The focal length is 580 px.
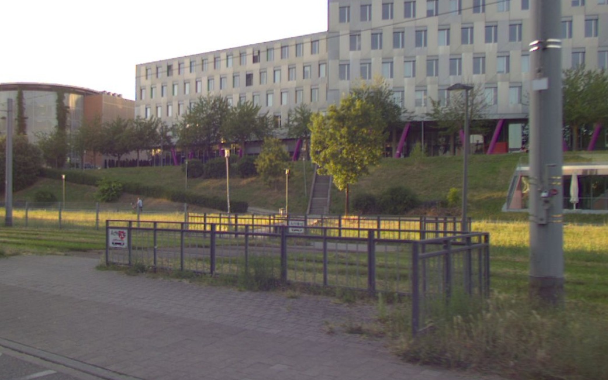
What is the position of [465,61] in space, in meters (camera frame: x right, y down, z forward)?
(19.44, -15.46, 76.62)

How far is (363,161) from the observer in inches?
1656

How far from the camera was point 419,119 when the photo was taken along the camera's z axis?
77.0 m

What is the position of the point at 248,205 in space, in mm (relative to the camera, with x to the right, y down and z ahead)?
(-6203, 1672, 64395)

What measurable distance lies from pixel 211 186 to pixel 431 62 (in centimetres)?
3162

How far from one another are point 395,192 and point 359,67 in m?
28.0

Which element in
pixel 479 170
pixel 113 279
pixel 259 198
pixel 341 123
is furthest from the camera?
pixel 259 198

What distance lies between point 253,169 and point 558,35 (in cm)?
6530

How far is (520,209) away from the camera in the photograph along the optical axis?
5964 cm

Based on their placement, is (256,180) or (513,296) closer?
(513,296)

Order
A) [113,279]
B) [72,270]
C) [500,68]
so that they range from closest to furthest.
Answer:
[113,279], [72,270], [500,68]

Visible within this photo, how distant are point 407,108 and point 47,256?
67.4 metres

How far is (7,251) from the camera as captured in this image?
1451 centimetres

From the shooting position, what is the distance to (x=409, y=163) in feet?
220

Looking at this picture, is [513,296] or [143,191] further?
[143,191]

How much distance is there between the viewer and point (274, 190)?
67.1m

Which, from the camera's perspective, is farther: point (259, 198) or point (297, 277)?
point (259, 198)

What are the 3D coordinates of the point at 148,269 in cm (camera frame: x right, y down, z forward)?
(-286, 142, 1039)

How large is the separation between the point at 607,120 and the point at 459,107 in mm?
14685

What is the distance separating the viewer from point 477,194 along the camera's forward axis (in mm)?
56370

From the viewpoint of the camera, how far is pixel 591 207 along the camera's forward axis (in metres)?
50.3

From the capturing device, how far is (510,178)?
5831 cm

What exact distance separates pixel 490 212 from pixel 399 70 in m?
29.8
